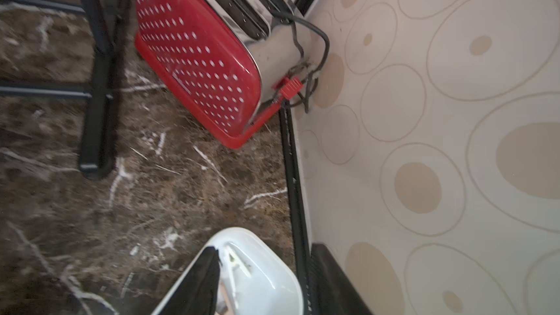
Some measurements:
whats the distance gripper tips -> the red dotted toaster near (195,52)
I need it in centimetres. Answer: 26.8
Report the depth value at the pale clothespin near (236,259). I need it in centimetres. Answer: 34.1
What's the planar correction from the current tool axis to the white tray near (277,289)? I need it in centimetres. Count right and down as positive. Answer: +1.9, +27.1
Measured only along the gripper's pointing direction, how far away from the fingertips is the white tray near (277,289)? I need it in centimetres. Answer: 14.1
